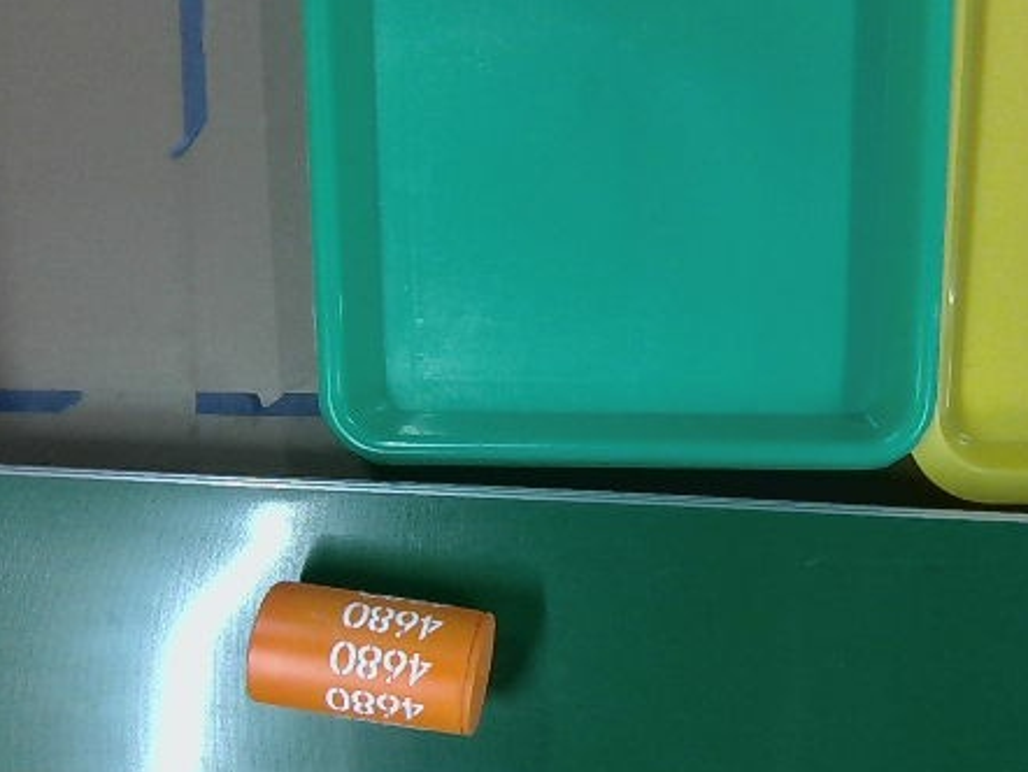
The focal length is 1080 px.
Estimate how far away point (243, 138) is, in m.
0.451
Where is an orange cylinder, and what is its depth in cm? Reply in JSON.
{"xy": [380, 659], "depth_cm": 39.1}
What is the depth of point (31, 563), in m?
0.412
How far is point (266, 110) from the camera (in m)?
0.449
